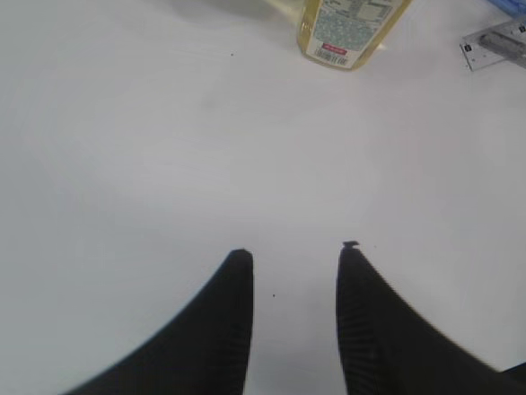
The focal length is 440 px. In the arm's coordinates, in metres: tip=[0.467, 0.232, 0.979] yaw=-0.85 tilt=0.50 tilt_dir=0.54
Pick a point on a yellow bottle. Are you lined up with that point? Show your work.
Yellow bottle: at (355, 2)
Where the gripper would land: (264, 241)
Offset right in the picture: about 0.044 m
Offset up in the picture: about 0.137 m
Picture right, in the arm's axes = (cos(yaw), sin(yaw)) = (cos(-0.85), sin(-0.85)) = (0.660, -0.751)
Picture up, in the arm's axes = (-sin(yaw), cos(yaw)) = (0.751, 0.660)
Move = offset right * picture right + offset up * picture up = 0.044 * (0.660, -0.751) + 0.137 * (0.751, 0.660) = (0.132, 0.057) m
New position = tip + move = (0.467, 0.232) + (0.132, 0.057) = (0.599, 0.289) m
Distance to move = sqrt(0.132^2 + 0.057^2) = 0.144 m
Lined up (within 0.02 m)? 0.144 >= 0.02, so no
